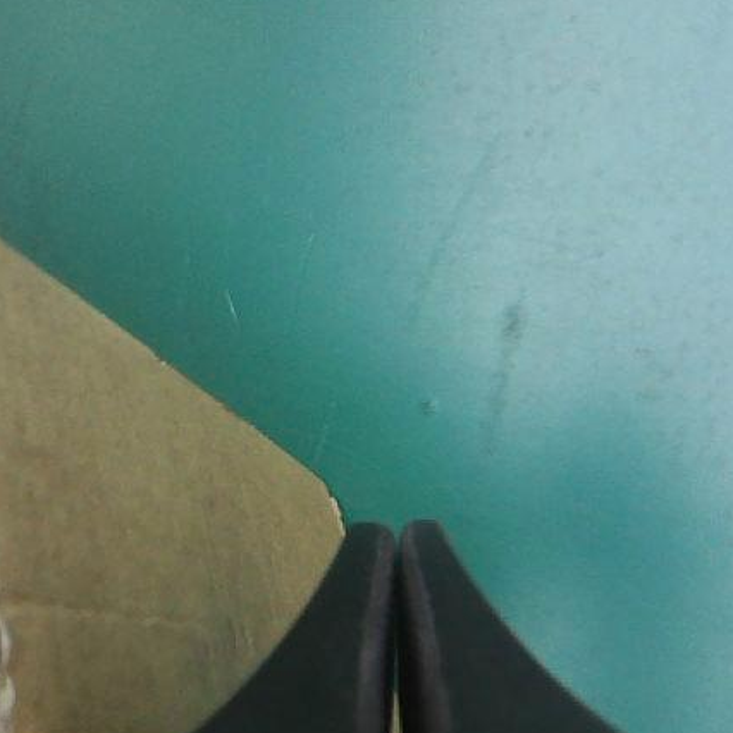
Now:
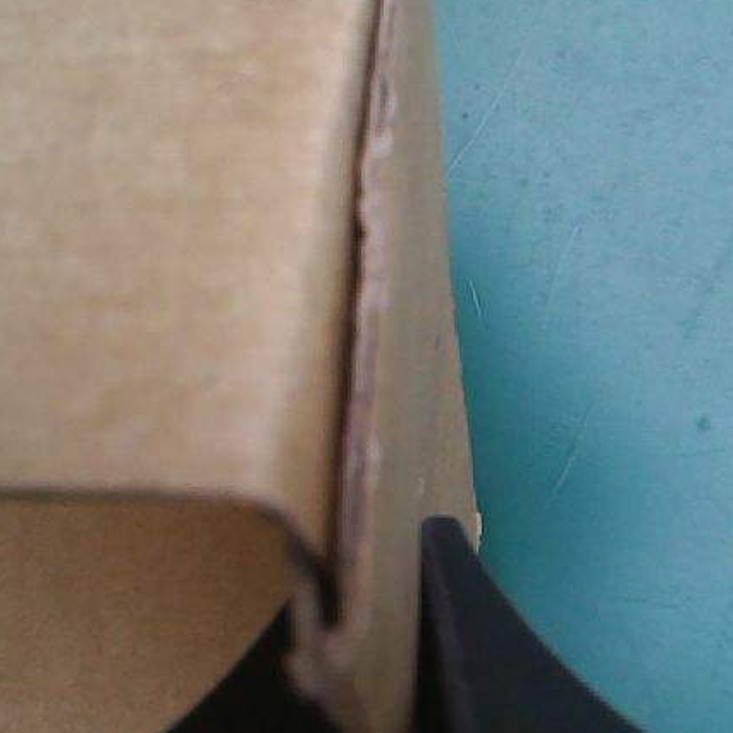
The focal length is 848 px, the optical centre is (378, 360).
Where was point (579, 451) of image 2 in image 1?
[321, 441]
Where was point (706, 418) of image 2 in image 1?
[428, 402]
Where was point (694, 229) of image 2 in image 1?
[409, 230]
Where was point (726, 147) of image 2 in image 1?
[433, 154]
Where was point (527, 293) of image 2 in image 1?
[271, 299]
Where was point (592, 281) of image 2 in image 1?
[326, 284]
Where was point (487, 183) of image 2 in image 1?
[233, 203]
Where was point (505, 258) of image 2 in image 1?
[251, 270]
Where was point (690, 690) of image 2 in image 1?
hidden
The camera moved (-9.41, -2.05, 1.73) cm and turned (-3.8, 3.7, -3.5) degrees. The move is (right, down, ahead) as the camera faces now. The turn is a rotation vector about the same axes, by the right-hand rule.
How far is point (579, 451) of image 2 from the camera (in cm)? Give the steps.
In image 1: (321, 441)
Lens distortion: small
Corrected for the turn = (321, 441) rotated by (3.8, -3.7, 3.5) degrees = (263, 380)
Parallax in x = 263 - 579 = -316 px
Pixels from centre = 263 - 378 = -115 px
Depth = (focal length × move right - pixels from centre × move ahead) / parallax = (848 × (-9.41) - (-115) × 1.73) / (-316) = (-7979.68 - (-198.95)) / (-316) = -7780.73 / (-316) = 24.6 cm
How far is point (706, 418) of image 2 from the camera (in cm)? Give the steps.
In image 1: (428, 402)
Lens distortion: small
Corrected for the turn = (428, 402) rotated by (3.8, -3.7, 3.5) degrees = (372, 347)
Parallax in x = 372 - 706 = -334 px
Pixels from centre = 372 - 378 = -6 px
Depth = (focal length × move right - pixels from centre × move ahead) / parallax = (848 × (-9.41) - (-6) × 1.73) / (-334) = (-7979.68 - (-10.38)) / (-334) = -7969.3 / (-334) = 23.9 cm
